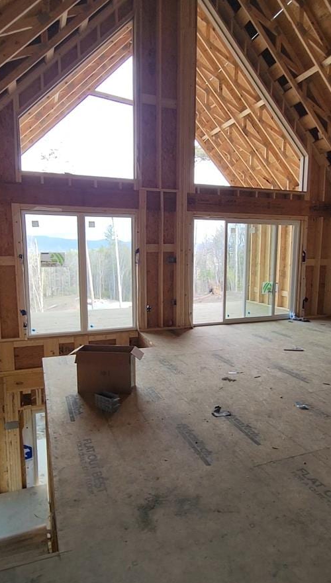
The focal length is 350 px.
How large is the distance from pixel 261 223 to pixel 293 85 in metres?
2.61

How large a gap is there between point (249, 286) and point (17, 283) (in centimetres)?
638

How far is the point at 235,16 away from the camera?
6.42 metres

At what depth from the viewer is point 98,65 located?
764 centimetres

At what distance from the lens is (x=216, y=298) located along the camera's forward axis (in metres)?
9.83

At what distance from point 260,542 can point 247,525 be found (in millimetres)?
120

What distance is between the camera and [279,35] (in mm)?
6249

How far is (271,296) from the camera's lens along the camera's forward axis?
25.1 ft

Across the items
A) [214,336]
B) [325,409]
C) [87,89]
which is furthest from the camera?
[87,89]

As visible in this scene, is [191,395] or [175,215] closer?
[191,395]

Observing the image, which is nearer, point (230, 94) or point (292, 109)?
point (292, 109)

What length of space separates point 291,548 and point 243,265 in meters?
5.97

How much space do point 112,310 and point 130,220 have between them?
1.64 meters

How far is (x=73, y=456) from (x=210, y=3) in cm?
750

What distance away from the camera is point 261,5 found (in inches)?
239

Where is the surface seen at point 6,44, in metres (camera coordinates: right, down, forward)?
(-1.85, -2.87, 4.02)

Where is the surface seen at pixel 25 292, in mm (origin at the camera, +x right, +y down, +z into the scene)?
(-2272, 18, 5680)

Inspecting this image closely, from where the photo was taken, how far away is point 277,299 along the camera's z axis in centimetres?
968

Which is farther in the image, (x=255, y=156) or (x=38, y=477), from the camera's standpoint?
(x=255, y=156)

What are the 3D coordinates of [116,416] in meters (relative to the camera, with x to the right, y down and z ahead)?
(-0.43, 1.10, 3.11)

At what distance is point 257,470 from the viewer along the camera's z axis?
240 cm

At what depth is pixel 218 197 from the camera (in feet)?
21.8

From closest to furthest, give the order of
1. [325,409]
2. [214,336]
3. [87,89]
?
1. [325,409]
2. [214,336]
3. [87,89]
